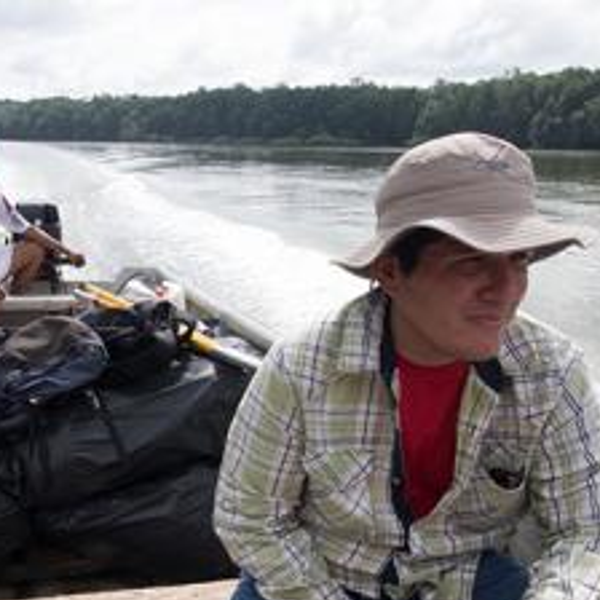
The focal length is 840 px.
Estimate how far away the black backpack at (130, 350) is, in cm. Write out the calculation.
Edge pixels: (86, 323), (191, 323)
True size ~ 32.5 cm
Apparent size = 191 - 86 = 105 px
Depth = focal length * true size / apparent size = 840 * 32.5 / 105 = 260.0 cm
